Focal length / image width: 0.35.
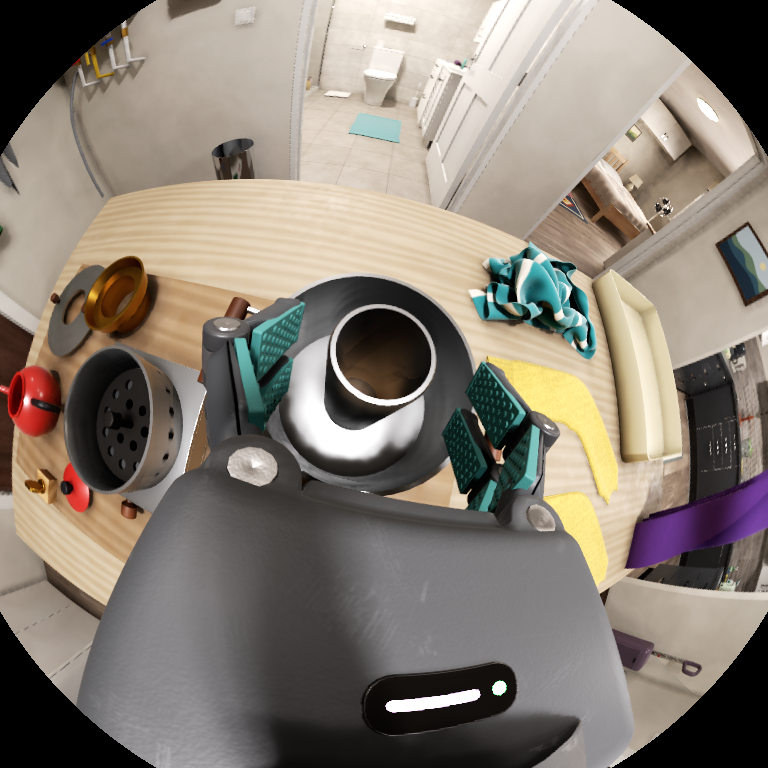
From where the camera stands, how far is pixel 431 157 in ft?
5.038

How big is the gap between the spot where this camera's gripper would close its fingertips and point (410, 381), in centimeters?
5.2

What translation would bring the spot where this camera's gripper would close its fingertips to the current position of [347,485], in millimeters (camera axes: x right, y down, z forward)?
(-24, 69, 44)

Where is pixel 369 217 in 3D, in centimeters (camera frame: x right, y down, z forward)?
(-2.3, -26.6, 37.4)

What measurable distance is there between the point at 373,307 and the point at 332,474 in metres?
0.165

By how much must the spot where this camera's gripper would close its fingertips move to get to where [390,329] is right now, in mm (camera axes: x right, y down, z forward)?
(5, -34, 40)

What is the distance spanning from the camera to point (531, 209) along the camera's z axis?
1.128 metres

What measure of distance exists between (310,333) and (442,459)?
0.168 m

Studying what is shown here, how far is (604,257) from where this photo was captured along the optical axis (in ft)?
6.898

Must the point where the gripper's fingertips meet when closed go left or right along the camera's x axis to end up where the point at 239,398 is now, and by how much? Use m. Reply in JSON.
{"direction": "left", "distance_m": 0.028}

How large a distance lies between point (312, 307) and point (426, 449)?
0.501 feet

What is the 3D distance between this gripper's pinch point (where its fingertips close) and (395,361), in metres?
0.074

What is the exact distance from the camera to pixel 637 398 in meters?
0.362

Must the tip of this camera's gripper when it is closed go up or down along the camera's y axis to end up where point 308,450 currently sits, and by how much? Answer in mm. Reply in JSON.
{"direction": "down", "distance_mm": 65}

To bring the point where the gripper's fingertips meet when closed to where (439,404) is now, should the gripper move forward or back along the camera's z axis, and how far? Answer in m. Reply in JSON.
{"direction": "forward", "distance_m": 0.119}

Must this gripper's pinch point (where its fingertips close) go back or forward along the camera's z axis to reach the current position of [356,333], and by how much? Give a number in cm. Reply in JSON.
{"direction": "forward", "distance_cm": 4.2}

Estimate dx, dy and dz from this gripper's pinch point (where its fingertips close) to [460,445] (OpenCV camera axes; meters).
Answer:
(0.040, 0.031, 0.000)

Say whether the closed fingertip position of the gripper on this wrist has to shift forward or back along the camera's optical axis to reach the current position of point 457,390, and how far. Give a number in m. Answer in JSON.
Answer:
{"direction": "forward", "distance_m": 0.086}

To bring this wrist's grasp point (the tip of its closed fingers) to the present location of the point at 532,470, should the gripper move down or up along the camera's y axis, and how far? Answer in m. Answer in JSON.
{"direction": "down", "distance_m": 0.023}

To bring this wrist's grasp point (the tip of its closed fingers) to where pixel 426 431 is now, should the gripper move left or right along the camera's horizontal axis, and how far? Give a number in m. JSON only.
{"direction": "right", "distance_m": 0.043}
